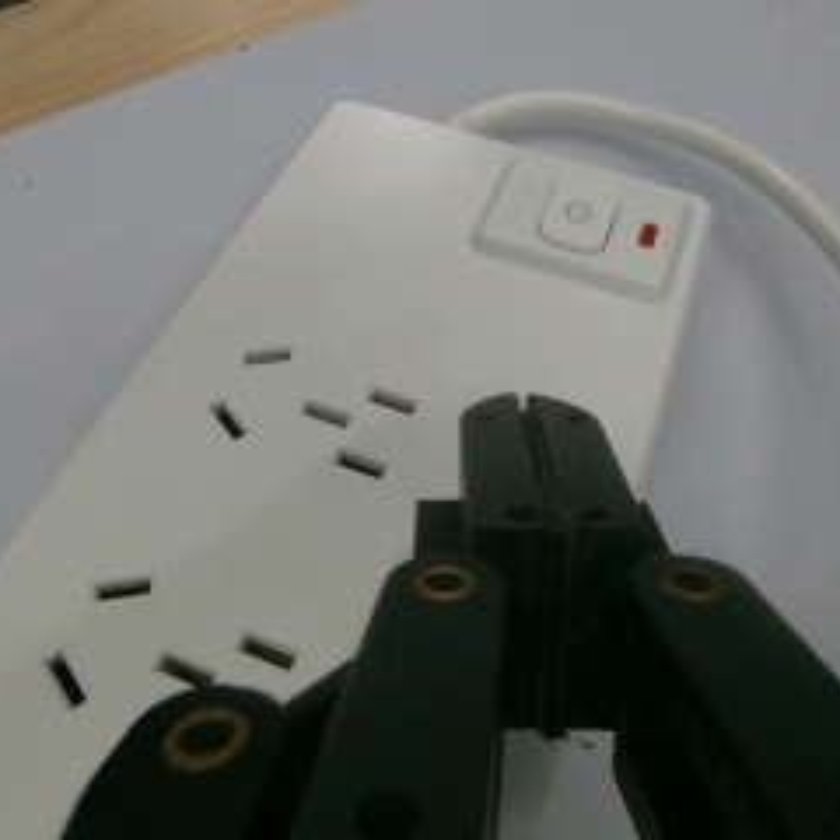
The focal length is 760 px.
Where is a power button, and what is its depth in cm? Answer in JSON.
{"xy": [582, 211], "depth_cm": 14.7}
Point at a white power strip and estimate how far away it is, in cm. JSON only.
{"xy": [453, 271], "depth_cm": 14.2}
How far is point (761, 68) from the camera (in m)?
0.221
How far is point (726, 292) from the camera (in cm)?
17.5
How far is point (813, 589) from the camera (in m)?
0.138
